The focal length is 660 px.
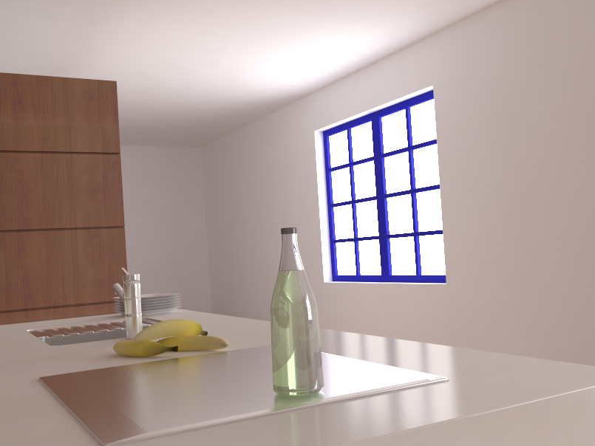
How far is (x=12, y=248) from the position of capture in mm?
3316

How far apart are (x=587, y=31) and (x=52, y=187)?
2984mm

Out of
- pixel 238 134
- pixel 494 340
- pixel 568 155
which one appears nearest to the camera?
pixel 568 155

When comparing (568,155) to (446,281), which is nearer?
(568,155)

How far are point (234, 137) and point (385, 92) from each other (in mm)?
3035

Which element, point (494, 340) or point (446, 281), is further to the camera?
point (446, 281)

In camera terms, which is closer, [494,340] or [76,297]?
[76,297]

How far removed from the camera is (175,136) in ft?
26.3

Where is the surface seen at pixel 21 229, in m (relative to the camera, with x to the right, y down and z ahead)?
(-1.39, 0.03, 3.34)

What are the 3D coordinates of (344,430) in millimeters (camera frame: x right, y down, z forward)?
(52, 230, 716)

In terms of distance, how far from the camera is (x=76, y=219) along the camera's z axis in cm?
347

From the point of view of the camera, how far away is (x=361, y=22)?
172 inches

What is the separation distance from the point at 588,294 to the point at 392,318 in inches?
73.2

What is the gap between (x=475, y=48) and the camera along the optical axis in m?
4.32

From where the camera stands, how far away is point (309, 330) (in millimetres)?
884

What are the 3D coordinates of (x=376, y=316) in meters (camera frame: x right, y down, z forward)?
(0.66, 0.78, 5.41)

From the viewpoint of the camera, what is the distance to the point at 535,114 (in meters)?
3.90

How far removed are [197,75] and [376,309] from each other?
242cm

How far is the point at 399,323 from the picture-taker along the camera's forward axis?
202 inches

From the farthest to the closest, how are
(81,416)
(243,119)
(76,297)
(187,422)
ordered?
(243,119)
(76,297)
(81,416)
(187,422)

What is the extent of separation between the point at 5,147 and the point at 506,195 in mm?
2900

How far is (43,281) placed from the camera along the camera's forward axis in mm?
3373

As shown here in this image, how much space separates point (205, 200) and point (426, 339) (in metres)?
4.67
